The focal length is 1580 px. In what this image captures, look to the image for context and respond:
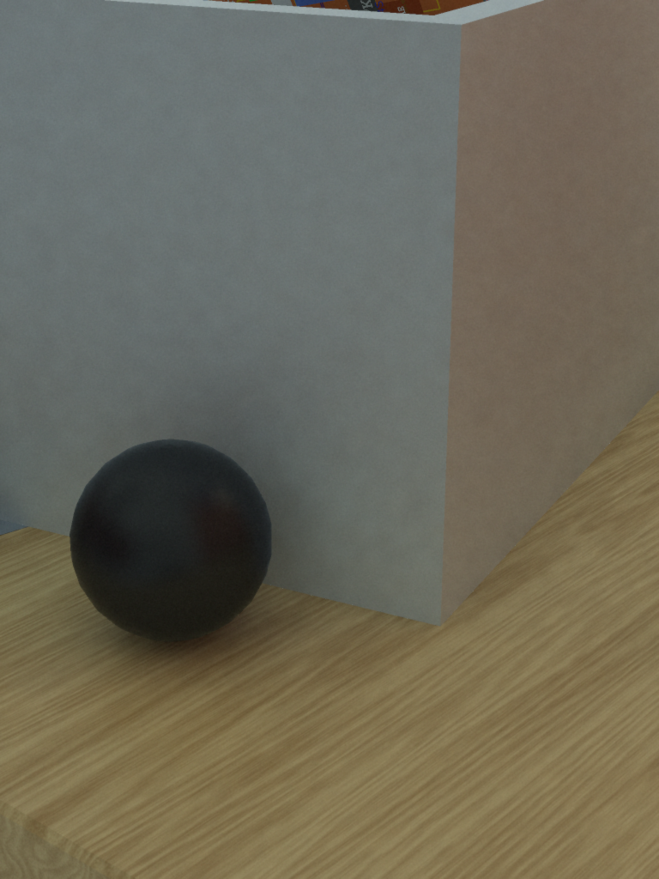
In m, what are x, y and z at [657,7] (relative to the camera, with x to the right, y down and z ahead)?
(0.113, -0.149, 0.547)

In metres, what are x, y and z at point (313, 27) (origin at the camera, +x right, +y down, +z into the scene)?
(-0.004, -0.108, 0.414)

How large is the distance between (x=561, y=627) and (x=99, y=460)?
15.2cm

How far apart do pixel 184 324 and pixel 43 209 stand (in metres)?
0.06

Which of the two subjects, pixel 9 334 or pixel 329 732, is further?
pixel 9 334

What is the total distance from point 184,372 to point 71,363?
1.63 inches

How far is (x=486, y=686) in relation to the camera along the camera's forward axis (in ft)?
1.41

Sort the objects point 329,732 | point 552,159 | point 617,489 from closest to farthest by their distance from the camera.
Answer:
point 329,732 → point 552,159 → point 617,489

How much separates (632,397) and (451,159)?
0.23m

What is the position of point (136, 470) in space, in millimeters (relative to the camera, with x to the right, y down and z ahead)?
(-52, 8, 428)

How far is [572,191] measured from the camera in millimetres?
499

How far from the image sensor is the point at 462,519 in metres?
0.46

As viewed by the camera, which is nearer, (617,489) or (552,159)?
(552,159)

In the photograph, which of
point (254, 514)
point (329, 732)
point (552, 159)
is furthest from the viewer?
point (552, 159)

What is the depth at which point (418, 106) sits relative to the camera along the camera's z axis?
1.339 feet

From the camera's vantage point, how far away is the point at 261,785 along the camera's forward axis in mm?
385

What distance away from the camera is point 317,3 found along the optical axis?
0.61 metres

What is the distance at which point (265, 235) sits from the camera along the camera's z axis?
44.2cm

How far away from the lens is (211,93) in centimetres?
43.5

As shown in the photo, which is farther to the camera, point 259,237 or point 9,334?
point 9,334

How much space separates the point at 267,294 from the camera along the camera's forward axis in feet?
1.47

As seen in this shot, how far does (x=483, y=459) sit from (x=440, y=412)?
1.49 inches

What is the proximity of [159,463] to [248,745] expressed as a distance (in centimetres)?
8.0
